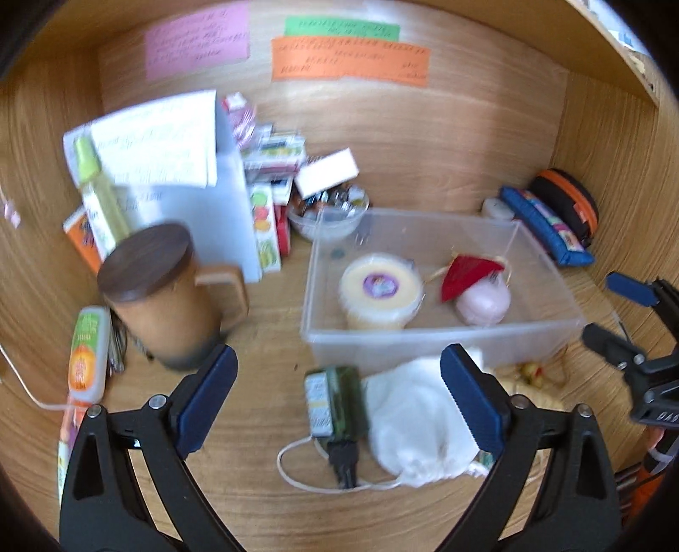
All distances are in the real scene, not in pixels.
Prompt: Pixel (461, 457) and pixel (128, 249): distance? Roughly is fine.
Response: It's about 29 cm.

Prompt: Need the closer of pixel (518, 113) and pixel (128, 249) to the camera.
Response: Pixel (128, 249), it seems.

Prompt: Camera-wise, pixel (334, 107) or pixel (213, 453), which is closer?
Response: Pretty sure it's pixel (213, 453).

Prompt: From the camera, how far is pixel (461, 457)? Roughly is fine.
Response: Approximately 12 cm.

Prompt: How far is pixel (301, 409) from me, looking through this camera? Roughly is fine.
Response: Estimated at 19 cm.

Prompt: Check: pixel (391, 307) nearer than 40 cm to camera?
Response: Yes.

